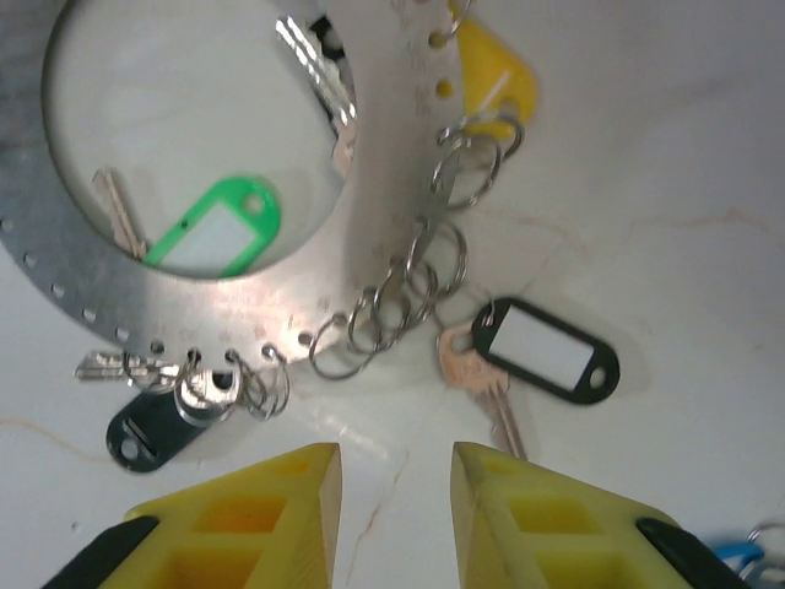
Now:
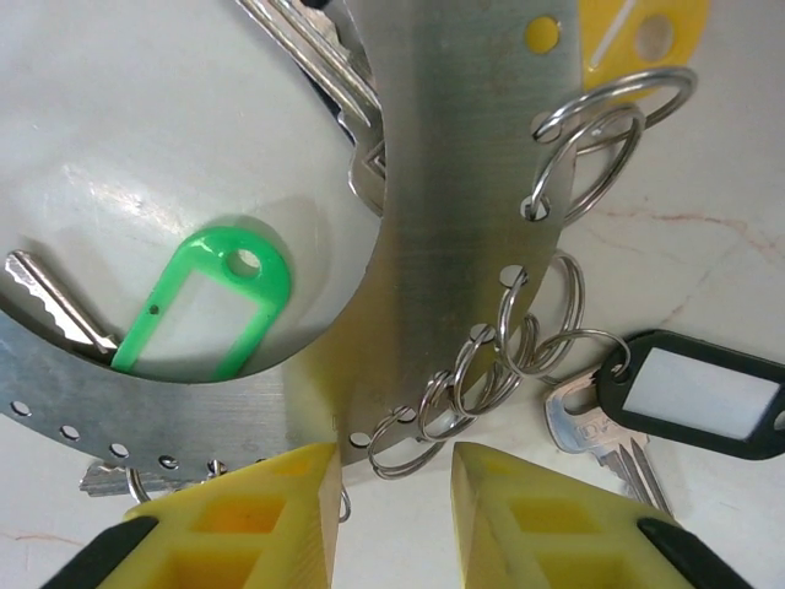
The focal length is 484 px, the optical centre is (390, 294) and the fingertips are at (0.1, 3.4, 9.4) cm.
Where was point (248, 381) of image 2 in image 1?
[235, 282]
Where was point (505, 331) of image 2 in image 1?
[410, 264]
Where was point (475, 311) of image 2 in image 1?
[394, 247]
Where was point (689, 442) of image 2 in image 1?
[536, 384]
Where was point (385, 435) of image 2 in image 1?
[324, 337]
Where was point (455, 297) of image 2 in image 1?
[383, 236]
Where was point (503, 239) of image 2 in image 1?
[416, 201]
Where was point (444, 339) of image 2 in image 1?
[373, 264]
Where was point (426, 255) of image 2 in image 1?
[368, 205]
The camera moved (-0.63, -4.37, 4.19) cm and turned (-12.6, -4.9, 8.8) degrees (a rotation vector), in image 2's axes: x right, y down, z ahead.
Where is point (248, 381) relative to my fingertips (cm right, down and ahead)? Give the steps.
Same point in image 1: (235, 282)
Lens distortion: small
Without the rotation = (235, 282) rotated by (12.6, 4.9, -8.8) degrees = (268, 196)
Shift in y = 196 - 381 = -185 px
Pixels from centre = 196 - 294 = -98 px
Depth = (focal length * move down - pixels from centre * move ahead) / shift = (484 * (-4.37) - (-98) * 4.19) / (-185) = (-2115.08 - (-410.62)) / (-185) = -1704.46 / (-185) = 9.2 cm
Right of the camera = (x - centre x) * depth / focal length = (248 - 390) * 9.2 / 484 = -2.7 cm
Down from the camera = (y - centre y) * depth / focal length = (381 - 294) * 9.2 / 484 = 1.7 cm
From the fingertips = (right, down, depth) - fingertips = (-2.7, 1.7, 9.2) - (0.1, 3.4, 9.4) = (-2.8, -1.7, -0.2) cm
Between the fingers? maybe
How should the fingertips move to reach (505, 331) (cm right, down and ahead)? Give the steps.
Same point in image 1: (410, 264)
Lens distortion: small
Without the rotation = (410, 264) rotated by (12.6, 4.9, -8.8) degrees = (440, 147)
Shift in y = 147 - 331 = -184 px
Pixels from centre = 147 - 294 = -147 px
Depth = (focal length * move down - pixels from centre * move ahead) / shift = (484 * (-4.37) - (-147) * 4.19) / (-184) = (-2115.08 - (-615.93)) / (-184) = -1499.15 / (-184) = 8.1 cm
Right of the camera = (x - centre x) * depth / focal length = (505 - 390) * 8.1 / 484 = 1.9 cm
Down from the camera = (y - centre y) * depth / focal length = (331 - 294) * 8.1 / 484 = 0.6 cm
From the fingertips = (right, down, depth) - fingertips = (1.9, 0.6, 8.1) - (0.1, 3.4, 9.4) = (1.8, -2.8, -1.3) cm
Between the fingers? no
